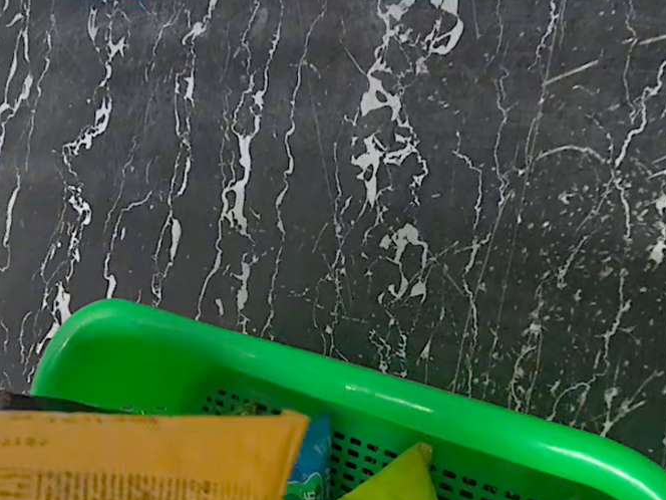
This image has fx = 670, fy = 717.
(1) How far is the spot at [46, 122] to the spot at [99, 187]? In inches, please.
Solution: I'd say 3.7 inches.
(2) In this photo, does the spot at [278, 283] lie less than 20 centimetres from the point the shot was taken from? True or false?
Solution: False
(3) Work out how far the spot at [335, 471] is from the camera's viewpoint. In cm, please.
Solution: About 38.8 centimetres from the camera.
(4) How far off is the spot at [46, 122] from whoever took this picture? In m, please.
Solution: It's about 0.592 metres away.
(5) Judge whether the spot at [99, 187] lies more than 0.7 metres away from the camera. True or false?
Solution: False
